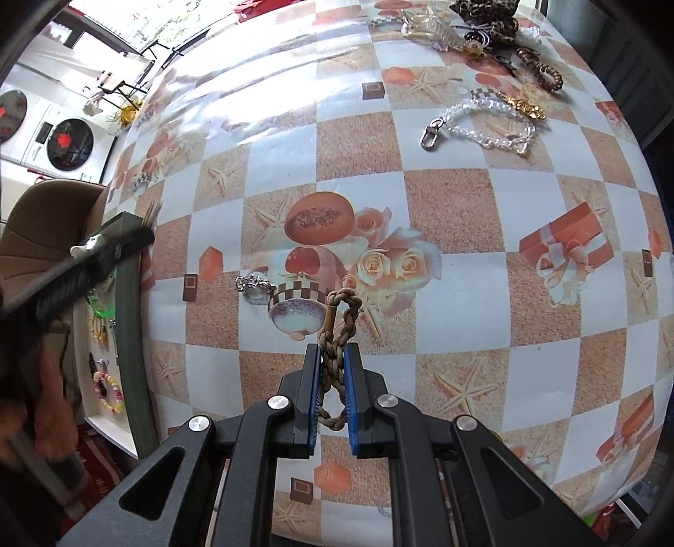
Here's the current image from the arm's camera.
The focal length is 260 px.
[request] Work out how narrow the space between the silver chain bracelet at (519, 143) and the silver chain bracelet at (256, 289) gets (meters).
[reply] Approx. 0.16 meters.
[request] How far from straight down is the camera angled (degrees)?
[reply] Approx. 17°.
